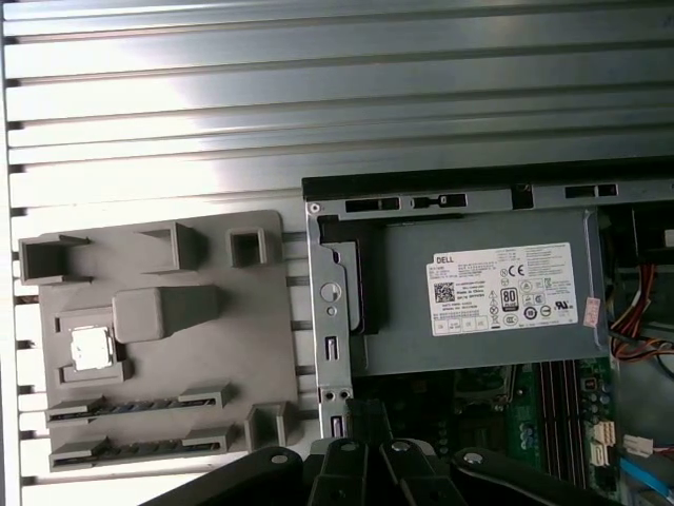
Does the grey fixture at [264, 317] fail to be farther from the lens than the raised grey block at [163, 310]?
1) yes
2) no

2) no

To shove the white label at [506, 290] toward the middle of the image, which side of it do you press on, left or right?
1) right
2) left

1) right

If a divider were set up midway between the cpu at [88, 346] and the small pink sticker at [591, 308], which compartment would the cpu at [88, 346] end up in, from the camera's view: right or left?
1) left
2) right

1) left

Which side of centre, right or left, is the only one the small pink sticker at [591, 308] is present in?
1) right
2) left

1) right

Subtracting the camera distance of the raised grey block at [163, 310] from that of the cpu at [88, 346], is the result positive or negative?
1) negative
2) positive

2) positive

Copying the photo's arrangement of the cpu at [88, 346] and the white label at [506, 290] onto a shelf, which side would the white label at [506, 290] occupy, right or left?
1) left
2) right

2) right

